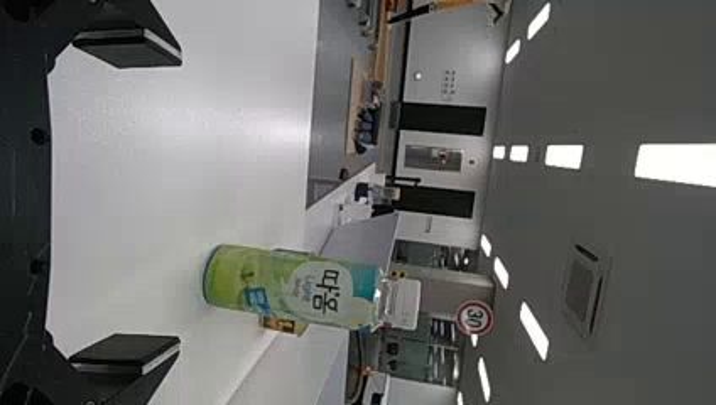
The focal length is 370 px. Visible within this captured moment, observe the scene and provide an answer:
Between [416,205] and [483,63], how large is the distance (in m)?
3.93

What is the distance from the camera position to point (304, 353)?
48.2 cm

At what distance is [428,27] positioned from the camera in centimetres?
922.0

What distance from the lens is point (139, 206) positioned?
0.23 metres

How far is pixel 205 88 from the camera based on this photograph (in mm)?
288

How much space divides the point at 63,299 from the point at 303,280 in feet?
0.50

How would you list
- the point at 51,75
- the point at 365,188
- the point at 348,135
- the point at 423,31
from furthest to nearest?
the point at 423,31 → the point at 348,135 → the point at 365,188 → the point at 51,75

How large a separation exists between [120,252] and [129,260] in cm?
1.0

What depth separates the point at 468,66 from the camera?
904.3cm

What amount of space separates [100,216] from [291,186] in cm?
30.5

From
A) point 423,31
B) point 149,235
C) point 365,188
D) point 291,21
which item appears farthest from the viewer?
point 423,31

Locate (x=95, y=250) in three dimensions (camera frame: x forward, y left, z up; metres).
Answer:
(0.204, 0.148, -0.028)

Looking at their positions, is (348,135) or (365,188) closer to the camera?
(365,188)

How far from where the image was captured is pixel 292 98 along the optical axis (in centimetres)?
48.0

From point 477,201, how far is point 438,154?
1.58m

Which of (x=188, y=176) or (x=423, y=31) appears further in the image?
(x=423, y=31)

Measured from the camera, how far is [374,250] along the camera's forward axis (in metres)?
1.01

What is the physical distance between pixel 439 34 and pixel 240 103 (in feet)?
32.68

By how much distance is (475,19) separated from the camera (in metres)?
8.91

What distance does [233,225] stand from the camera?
0.36 metres

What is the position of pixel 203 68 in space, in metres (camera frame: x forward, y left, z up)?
(0.282, 0.120, 0.103)

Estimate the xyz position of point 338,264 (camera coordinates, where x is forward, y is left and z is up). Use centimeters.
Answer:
(30.6, 1.7, -5.3)

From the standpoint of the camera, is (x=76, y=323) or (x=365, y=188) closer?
(x=76, y=323)
